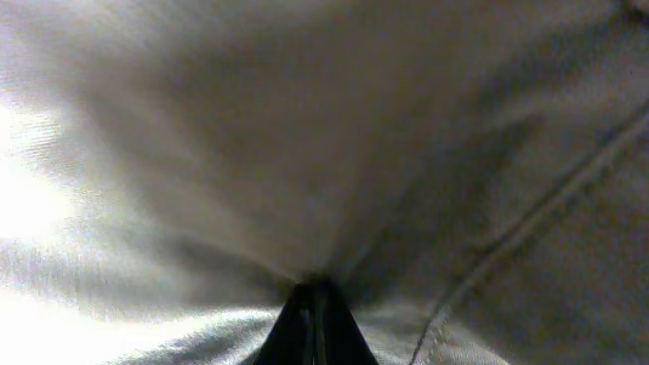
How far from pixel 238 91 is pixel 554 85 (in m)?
0.062

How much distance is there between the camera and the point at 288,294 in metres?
0.097

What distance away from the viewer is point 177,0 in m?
0.071

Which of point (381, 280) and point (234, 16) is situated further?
point (381, 280)

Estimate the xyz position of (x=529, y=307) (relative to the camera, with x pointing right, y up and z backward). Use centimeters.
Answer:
(4.9, -3.0, -9.5)

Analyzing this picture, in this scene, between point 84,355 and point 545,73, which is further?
point 84,355

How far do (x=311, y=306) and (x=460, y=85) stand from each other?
56 millimetres

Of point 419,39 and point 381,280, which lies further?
point 381,280

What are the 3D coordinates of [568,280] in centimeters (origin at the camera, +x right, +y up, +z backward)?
(5.6, -2.2, -9.1)

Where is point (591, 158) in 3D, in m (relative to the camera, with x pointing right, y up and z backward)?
(0.055, 0.005, -0.082)

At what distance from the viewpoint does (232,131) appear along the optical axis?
0.082m

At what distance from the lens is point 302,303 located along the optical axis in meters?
0.087

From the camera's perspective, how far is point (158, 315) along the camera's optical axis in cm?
10.0

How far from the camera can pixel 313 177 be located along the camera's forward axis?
0.085m

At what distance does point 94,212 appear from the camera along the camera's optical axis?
8.9 cm

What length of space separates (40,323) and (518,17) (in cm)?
13.4

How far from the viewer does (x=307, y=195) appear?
3.40 inches

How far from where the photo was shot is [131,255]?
0.093 m

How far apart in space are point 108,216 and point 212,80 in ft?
0.135

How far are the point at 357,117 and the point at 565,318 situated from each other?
70mm
